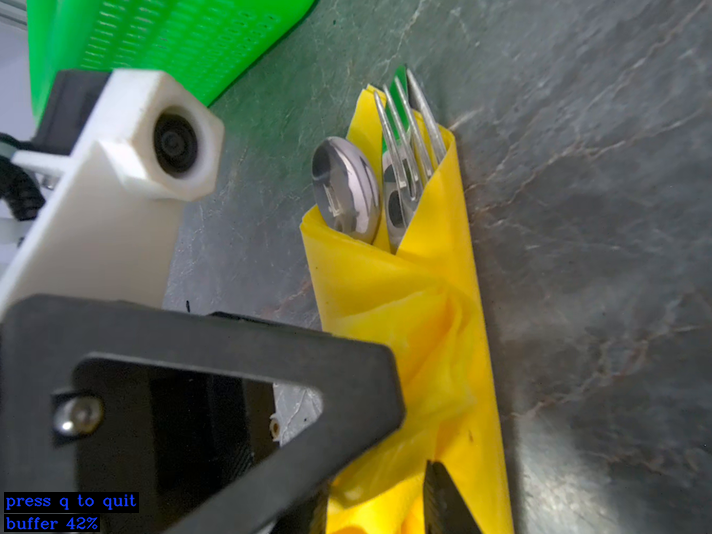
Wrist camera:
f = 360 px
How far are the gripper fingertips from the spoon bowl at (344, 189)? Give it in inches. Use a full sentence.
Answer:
From the end effector fingertips to the spoon bowl at (344, 189) it is 4 in.
